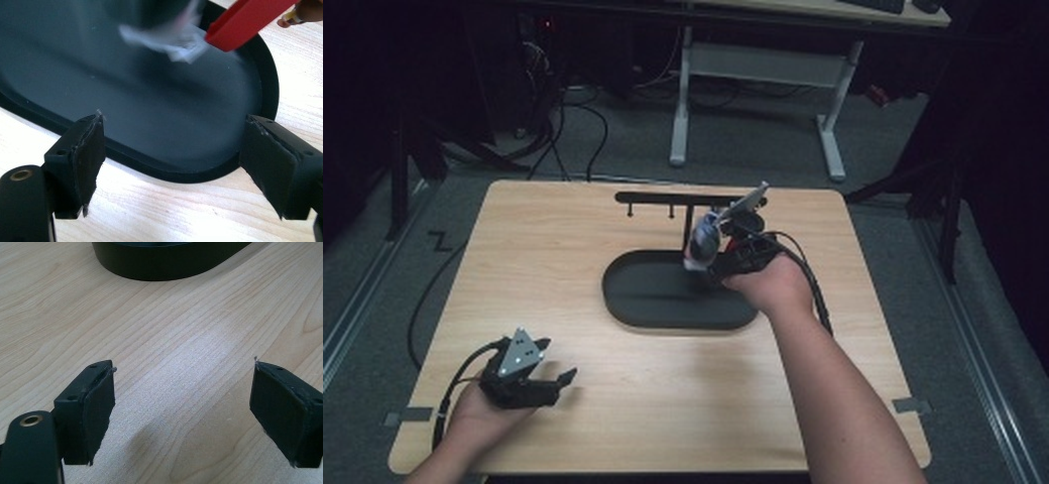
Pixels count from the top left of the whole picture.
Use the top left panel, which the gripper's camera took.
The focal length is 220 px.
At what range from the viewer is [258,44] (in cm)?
19.6

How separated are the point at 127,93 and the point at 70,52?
70 millimetres

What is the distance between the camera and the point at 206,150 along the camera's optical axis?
8.34 inches

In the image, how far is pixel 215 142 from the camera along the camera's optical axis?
0.211 metres

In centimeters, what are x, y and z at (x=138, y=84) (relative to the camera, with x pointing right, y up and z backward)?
(-2.3, 3.5, -21.1)

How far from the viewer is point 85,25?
0.691 ft

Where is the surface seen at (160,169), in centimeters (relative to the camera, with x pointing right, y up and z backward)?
(-0.1, -4.6, -21.2)

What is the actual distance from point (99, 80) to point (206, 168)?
0.436 ft

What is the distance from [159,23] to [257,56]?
9.6 centimetres

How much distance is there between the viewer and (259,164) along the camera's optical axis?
0.089 m

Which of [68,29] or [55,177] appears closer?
[55,177]

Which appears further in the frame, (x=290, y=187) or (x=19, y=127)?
(x=19, y=127)

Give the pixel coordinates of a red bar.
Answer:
(244, 19)

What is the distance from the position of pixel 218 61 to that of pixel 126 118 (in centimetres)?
10.3

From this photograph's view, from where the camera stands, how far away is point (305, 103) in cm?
21.3

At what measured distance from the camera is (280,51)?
0.213 m

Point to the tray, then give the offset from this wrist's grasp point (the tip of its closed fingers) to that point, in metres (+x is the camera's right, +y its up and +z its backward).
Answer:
(168, 170), offset (0.002, -0.042, -0.100)

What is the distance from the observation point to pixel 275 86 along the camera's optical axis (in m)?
0.193
